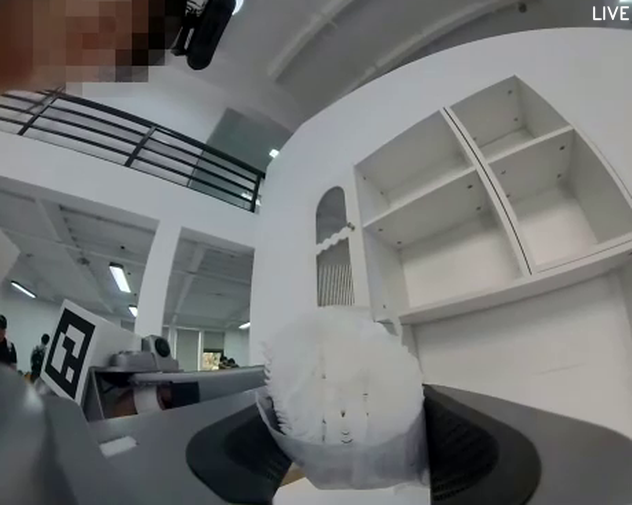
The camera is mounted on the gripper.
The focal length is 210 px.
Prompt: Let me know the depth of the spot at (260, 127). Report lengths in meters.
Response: ~3.25m

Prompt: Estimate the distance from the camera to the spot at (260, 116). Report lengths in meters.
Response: ~3.12m

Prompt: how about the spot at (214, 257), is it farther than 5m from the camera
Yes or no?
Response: No

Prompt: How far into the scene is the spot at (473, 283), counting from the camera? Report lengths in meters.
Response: ~0.54m

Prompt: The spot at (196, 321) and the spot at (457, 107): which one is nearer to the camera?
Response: The spot at (457, 107)

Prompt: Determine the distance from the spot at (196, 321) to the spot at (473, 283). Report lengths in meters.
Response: ~6.61m

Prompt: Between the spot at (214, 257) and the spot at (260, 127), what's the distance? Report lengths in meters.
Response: ~2.20m

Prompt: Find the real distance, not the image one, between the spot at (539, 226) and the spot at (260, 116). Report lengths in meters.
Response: ~3.76m

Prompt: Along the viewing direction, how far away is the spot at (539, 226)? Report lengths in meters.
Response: ~0.42m

